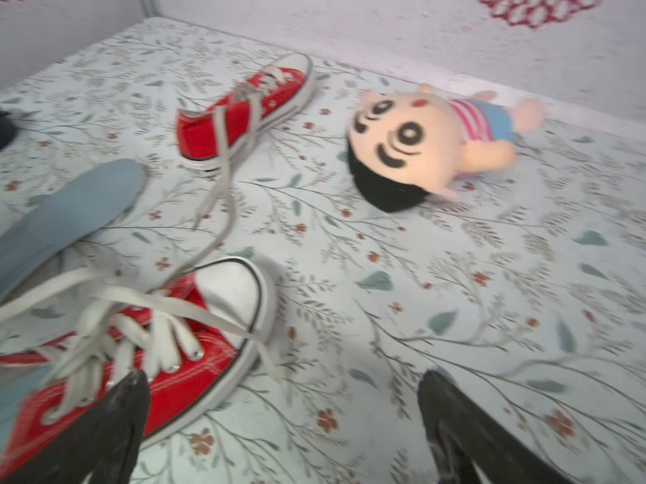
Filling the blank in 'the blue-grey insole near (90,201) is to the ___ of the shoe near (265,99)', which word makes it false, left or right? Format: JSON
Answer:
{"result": "right"}
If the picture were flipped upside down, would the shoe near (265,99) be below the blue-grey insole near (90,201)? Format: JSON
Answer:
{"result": "yes"}
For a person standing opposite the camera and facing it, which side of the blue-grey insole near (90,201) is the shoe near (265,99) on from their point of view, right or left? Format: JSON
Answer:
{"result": "left"}
